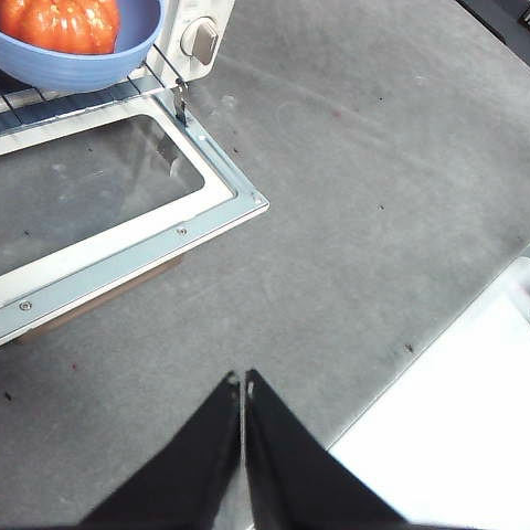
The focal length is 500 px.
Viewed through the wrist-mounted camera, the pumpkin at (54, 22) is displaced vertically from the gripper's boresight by 10.5 cm up.
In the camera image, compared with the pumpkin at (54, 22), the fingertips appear lower.
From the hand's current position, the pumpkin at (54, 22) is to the left.
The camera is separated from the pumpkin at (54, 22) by 34.0 cm.
